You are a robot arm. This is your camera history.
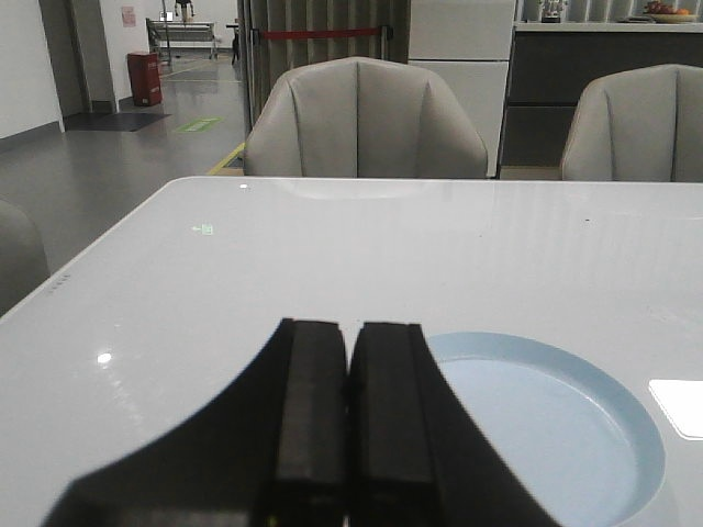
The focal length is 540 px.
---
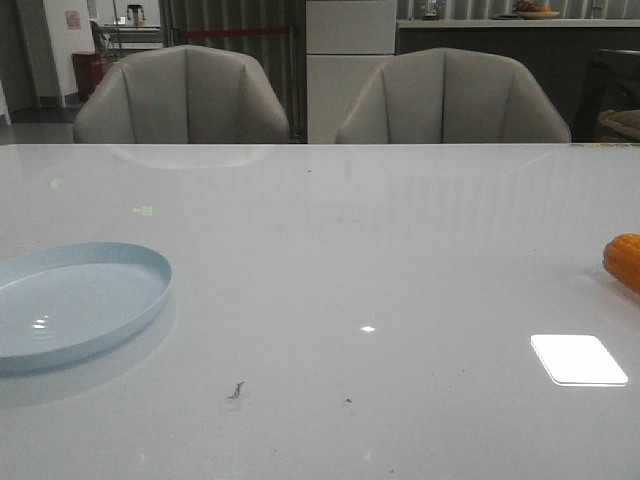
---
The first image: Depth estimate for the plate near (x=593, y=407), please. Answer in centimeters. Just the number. 38.0
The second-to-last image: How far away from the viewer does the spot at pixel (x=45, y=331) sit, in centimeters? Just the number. 47.6
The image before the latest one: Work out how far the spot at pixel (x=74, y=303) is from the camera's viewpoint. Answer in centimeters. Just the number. 52.1
